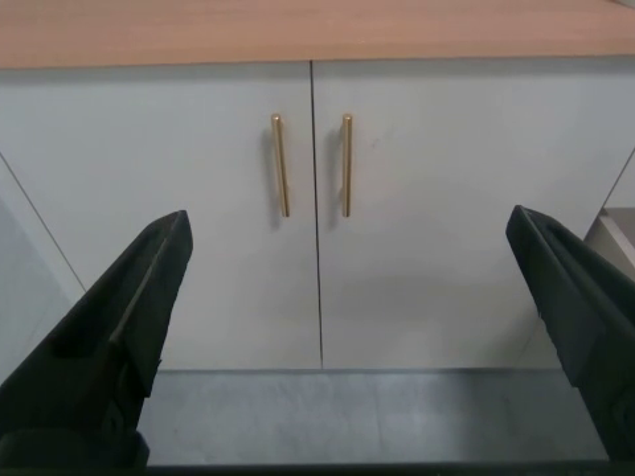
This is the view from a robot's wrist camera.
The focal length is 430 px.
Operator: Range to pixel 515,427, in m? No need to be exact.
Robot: Approx. 0.91 metres
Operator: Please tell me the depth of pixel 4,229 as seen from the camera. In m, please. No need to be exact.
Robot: Approx. 0.58 metres
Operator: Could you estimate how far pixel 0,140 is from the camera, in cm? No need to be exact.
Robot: Approx. 51 centimetres
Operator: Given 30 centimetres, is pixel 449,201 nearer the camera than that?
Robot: No
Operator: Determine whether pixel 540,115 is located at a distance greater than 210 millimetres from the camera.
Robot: Yes
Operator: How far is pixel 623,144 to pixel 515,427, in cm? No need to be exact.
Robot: Approx. 65 centimetres
